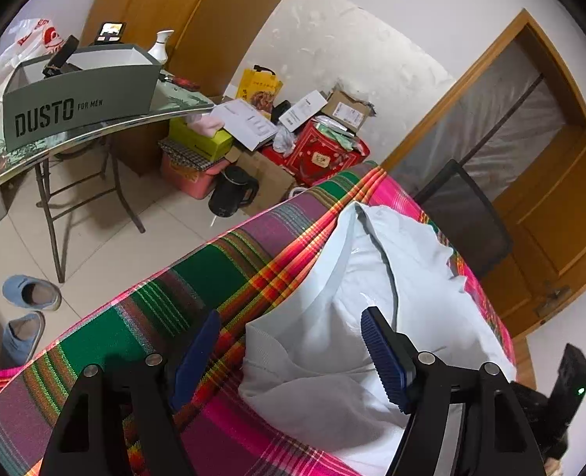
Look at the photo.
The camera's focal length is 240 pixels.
For this image, determine the depth of the surface at (x=238, y=155). Reply in plain English.

Relative to the camera, the surface at (x=238, y=155) sits at a depth of 103.4 cm.

camera to the surface at (x=494, y=271) distance pls
Reply in plain English.

The estimated depth of the surface at (x=494, y=271) from the camera is 90.1 cm.

nearer the camera? the surface at (x=209, y=229) or the surface at (x=411, y=174)
Reply in plain English.

Of the surface at (x=209, y=229) and the surface at (x=411, y=174), the one in front from the camera's view is the surface at (x=209, y=229).

I need to know: is the surface at (x=375, y=103) over 50 cm from the camera?

yep

Estimate how far from the lens the surface at (x=326, y=363) is. Reply in plain English.

As far as I can tell, the surface at (x=326, y=363) is 13.0 cm from the camera.

Tell me if the surface at (x=451, y=341) is beyond 10 cm from the camera.

yep

Measure how far the surface at (x=209, y=229) and the surface at (x=494, y=271) are from each other. Reply in plain English.

As the crow flies, the surface at (x=209, y=229) to the surface at (x=494, y=271) is 142.4 cm.

